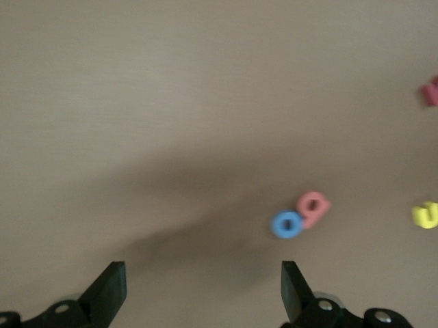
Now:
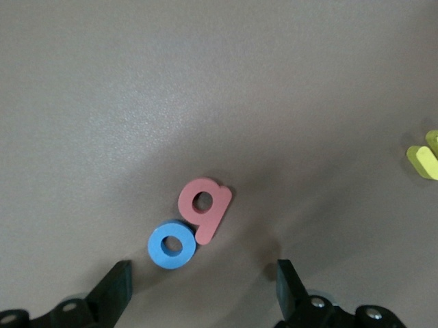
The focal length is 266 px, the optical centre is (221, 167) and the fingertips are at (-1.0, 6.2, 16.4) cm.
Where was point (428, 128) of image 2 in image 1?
[428, 199]
